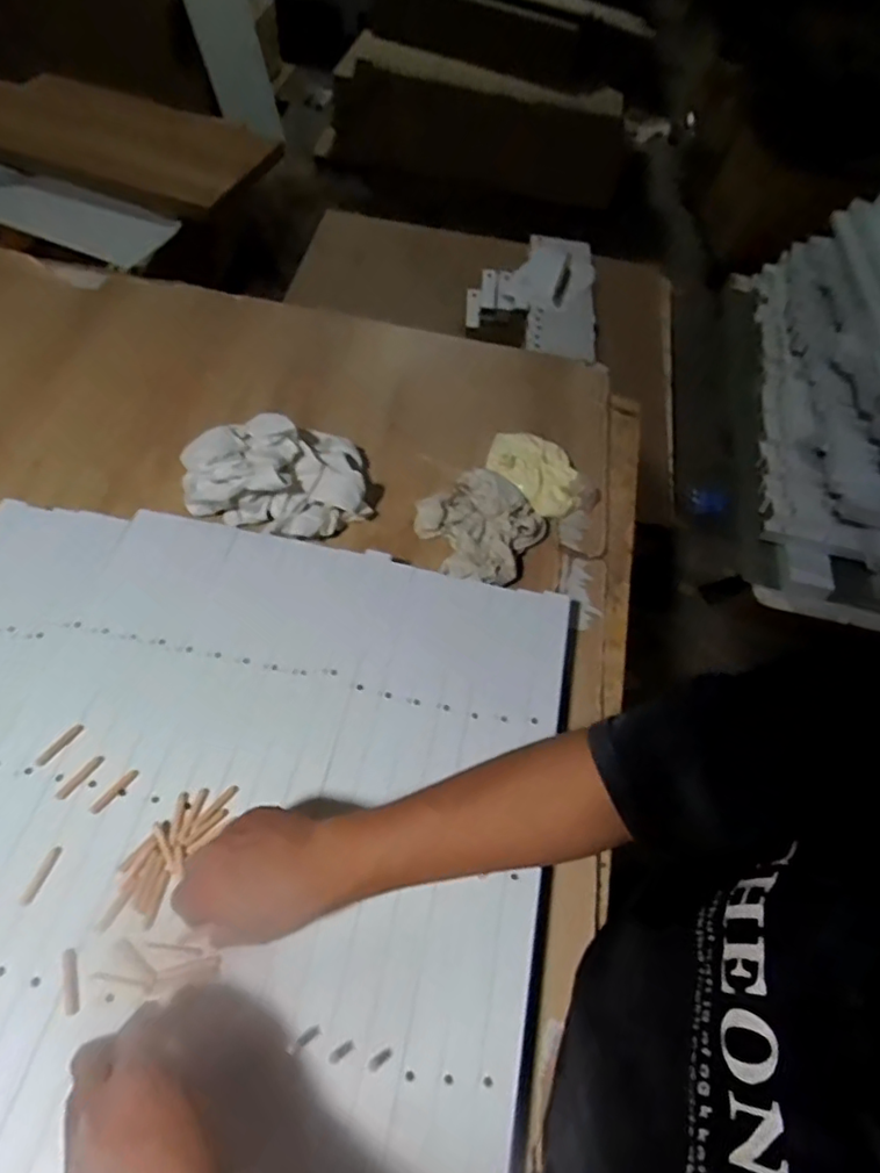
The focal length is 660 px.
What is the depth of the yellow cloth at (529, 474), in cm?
77.4
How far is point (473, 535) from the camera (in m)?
0.69
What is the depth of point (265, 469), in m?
0.65
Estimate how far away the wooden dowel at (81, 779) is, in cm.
51.2
